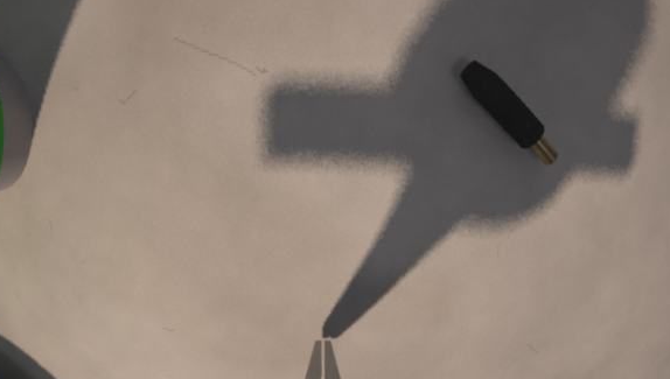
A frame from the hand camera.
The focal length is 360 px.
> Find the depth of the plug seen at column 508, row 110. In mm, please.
92 millimeters
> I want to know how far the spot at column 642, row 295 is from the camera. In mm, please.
119 millimeters
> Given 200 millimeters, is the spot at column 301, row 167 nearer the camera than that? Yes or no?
Yes
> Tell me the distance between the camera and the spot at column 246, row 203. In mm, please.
107 millimeters
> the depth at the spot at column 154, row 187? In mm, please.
106 millimeters
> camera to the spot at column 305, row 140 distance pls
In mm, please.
103 millimeters
